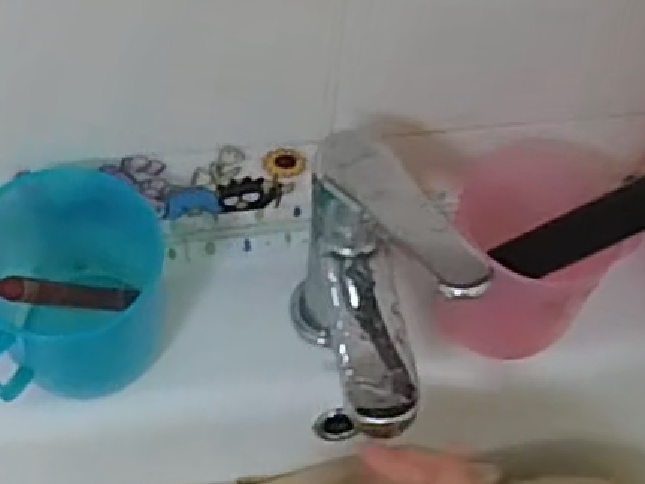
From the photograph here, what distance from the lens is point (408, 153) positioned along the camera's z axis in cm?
58.6

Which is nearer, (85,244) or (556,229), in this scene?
(556,229)

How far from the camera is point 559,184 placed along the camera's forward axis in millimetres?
628

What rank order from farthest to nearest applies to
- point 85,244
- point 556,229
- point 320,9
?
point 85,244 → point 556,229 → point 320,9

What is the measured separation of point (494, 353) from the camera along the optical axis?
56.6 centimetres

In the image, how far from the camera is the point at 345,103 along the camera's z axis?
1.768ft

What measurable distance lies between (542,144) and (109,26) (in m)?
0.265

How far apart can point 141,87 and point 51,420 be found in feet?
0.684

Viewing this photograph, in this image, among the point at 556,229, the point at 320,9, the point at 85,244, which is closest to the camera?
the point at 320,9

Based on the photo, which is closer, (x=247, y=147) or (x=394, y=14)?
(x=394, y=14)

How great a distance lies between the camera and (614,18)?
525 mm

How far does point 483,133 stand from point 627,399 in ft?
0.620

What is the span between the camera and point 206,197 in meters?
0.592

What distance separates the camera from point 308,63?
0.511 metres

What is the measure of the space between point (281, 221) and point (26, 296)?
170 millimetres

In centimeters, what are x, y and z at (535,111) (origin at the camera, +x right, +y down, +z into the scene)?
(11.9, -7.3, 57.4)

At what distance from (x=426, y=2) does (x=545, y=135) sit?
13.8 cm

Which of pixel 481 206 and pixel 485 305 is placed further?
pixel 481 206

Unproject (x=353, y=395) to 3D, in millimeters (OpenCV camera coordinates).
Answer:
(14, 70, 453)

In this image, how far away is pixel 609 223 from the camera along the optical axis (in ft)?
1.670

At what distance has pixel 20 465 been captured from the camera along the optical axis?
585 millimetres

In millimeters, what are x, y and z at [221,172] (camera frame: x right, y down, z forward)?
(-58, -40, 574)

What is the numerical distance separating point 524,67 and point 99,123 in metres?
0.229
